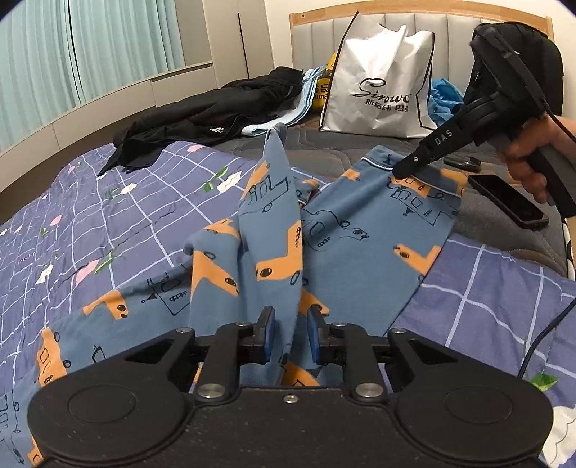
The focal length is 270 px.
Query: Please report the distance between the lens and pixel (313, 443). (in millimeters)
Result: I'd estimate 44 mm.
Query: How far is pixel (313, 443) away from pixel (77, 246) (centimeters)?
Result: Roughly 43.8 cm in a straight line.
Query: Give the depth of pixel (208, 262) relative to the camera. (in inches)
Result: I'd estimate 7.5 in.
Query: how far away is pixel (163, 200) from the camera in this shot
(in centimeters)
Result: 39.3 cm or so.
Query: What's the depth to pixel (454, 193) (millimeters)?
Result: 253 mm.
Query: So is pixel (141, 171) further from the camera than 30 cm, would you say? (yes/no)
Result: Yes
